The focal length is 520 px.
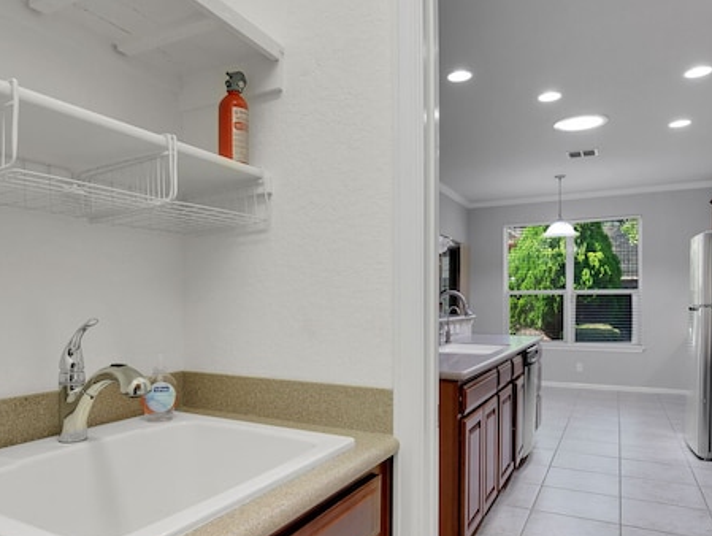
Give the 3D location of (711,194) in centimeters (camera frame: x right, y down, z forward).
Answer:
(396, -80, 618)

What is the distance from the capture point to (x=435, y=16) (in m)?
1.31

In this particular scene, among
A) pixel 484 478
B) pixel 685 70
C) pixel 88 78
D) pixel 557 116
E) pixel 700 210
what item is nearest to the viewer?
pixel 88 78

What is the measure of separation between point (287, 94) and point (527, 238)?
622 cm

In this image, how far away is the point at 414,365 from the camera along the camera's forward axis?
1.17m

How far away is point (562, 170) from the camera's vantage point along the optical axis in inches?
220

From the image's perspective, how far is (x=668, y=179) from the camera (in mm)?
6108

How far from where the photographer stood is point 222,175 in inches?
51.0

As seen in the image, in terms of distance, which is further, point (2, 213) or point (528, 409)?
point (528, 409)

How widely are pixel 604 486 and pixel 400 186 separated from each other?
283cm

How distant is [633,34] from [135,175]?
2.68m

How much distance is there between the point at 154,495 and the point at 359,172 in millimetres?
876

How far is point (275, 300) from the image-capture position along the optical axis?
4.41 feet

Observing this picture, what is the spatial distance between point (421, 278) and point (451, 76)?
2.47 m

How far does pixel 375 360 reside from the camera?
3.98 ft

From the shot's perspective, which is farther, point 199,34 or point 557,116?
point 557,116

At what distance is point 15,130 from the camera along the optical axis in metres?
0.78

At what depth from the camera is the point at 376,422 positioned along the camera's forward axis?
3.91 ft

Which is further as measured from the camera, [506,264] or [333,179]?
[506,264]

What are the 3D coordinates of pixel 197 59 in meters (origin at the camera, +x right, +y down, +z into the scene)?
(-0.42, -0.55, 1.40)

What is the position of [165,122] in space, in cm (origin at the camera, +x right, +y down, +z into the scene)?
(-54, -40, 147)

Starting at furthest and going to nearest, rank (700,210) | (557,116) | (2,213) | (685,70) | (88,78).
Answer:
1. (700,210)
2. (557,116)
3. (685,70)
4. (88,78)
5. (2,213)

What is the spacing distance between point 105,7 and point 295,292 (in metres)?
0.77
